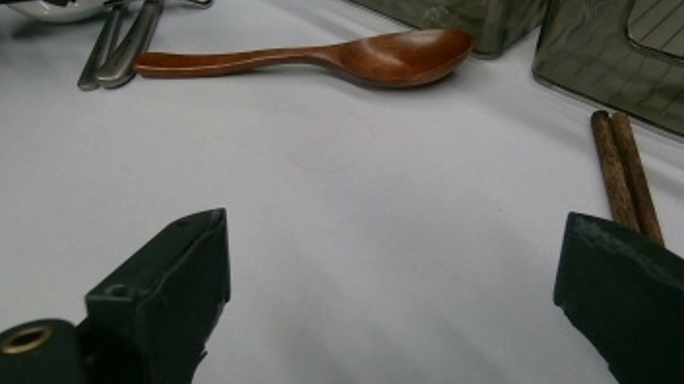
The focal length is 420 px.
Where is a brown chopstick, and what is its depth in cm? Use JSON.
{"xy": [622, 171], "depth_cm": 15.6}
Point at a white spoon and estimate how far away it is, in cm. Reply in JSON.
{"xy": [90, 4], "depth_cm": 28.1}
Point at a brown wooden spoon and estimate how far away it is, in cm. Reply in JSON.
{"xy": [409, 59], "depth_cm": 19.7}
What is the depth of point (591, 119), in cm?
17.7
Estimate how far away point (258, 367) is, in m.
0.13
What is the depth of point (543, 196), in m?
0.16
